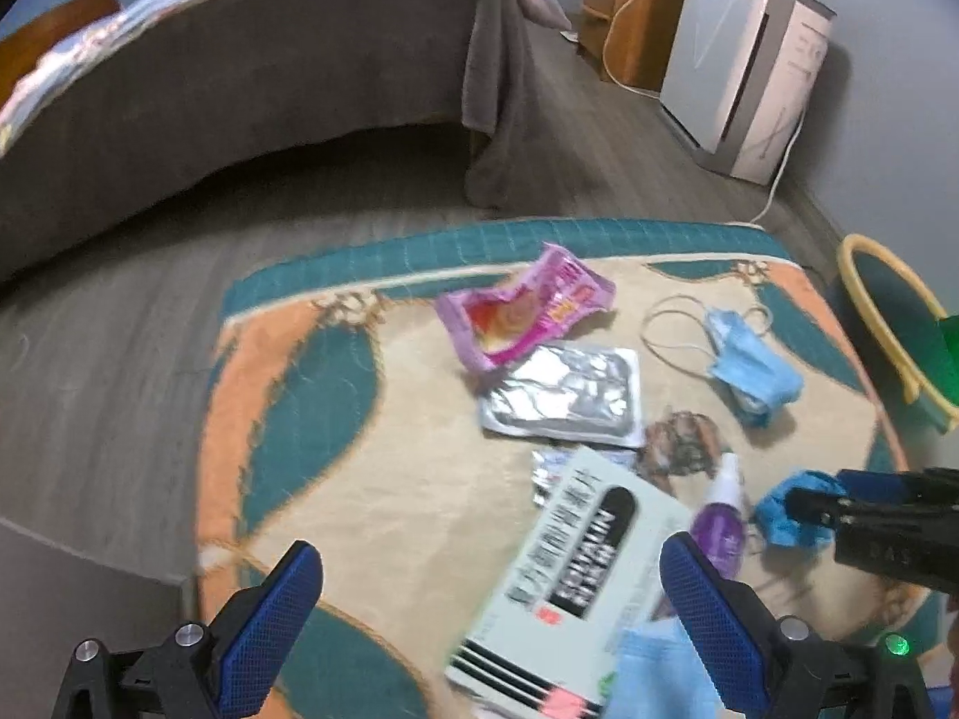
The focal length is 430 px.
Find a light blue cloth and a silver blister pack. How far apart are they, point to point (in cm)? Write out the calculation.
Light blue cloth: at (659, 701), depth ≈ 13.8 cm
Silver blister pack: at (562, 396), depth ≈ 24.2 cm
Gap across the image ≈ 13.2 cm
Depth gap = 24.2 - 13.8 = 10.4 cm
Total distance = √(gap across the image² + depth gap²) = √(13.2² + 10.4²) = 16.8 cm
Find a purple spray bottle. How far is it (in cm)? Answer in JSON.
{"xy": [722, 521], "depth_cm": 19.7}
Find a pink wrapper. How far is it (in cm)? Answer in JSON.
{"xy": [528, 306], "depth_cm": 25.6}
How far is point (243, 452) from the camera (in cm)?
22.2
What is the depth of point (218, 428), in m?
0.226
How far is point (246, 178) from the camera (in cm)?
74.2
